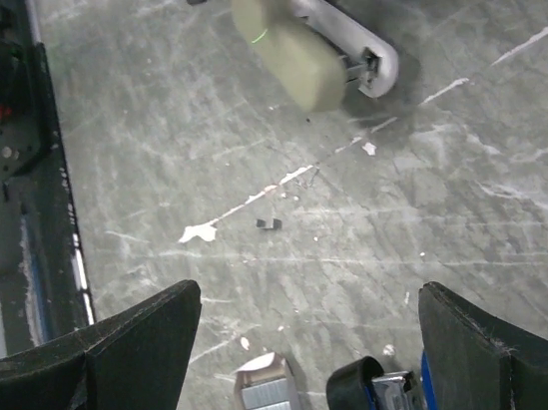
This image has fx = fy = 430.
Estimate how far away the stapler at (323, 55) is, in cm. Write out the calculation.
Physical size ≈ 7.4 cm
Edges: (260, 55), (397, 55)
Size in pixels = 397 - 260 = 137 px
Distance from the camera = focal length · physical size / size in pixels = 430 · 7.4 / 137 = 23.2 cm
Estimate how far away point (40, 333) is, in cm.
36.5
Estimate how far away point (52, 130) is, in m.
0.39
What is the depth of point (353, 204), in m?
0.25
